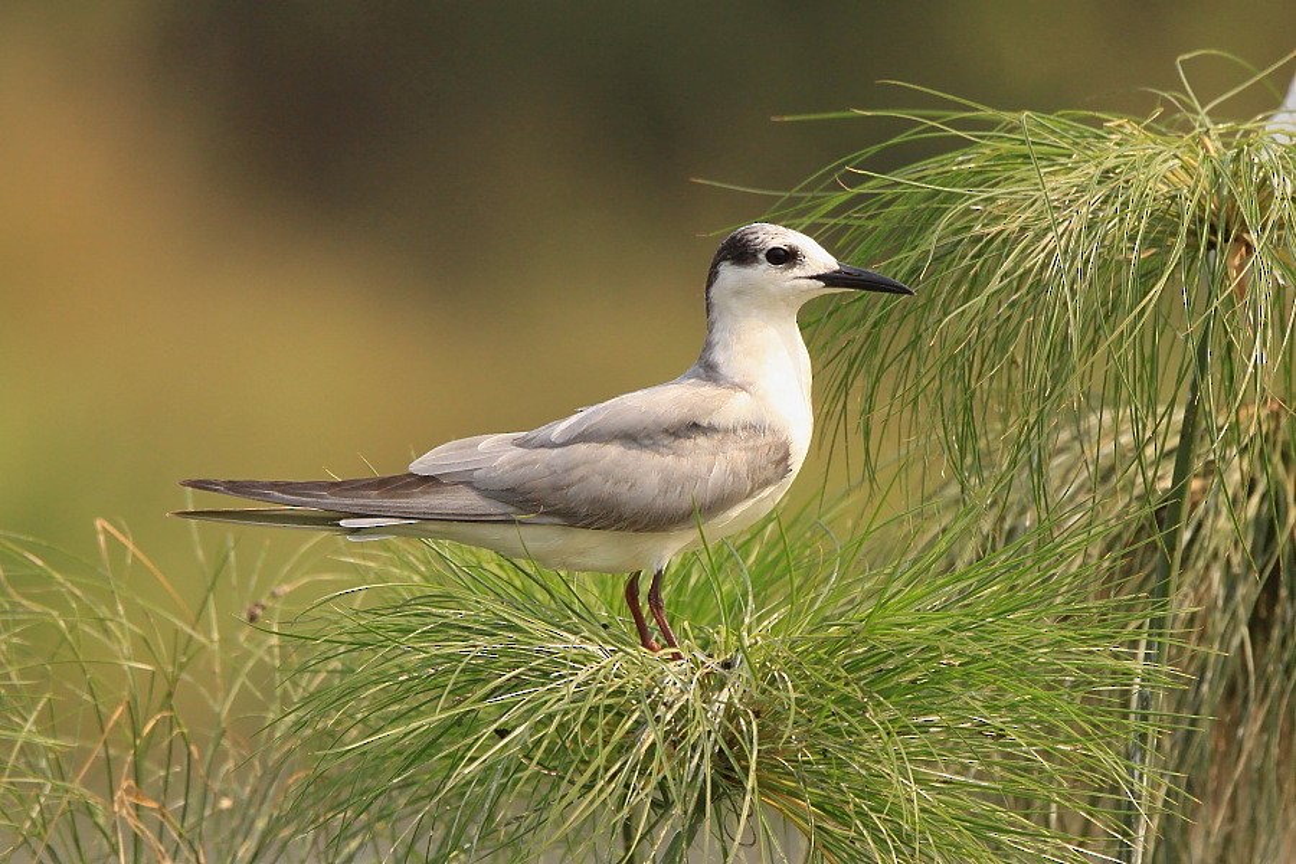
<question>What's the camera depth reading for the bird at pixel (617, 447)? Give it in cm.</question>
<answer>about 83.5 centimetres</answer>
<question>From this vantage point, how far off is the spot at pixel (704, 719)? Give it in cm.</question>
<answer>about 69.7 centimetres</answer>
<question>Camera distance of the spot at pixel (939, 631)? Give it in cm.</question>
<answer>about 72.1 centimetres</answer>
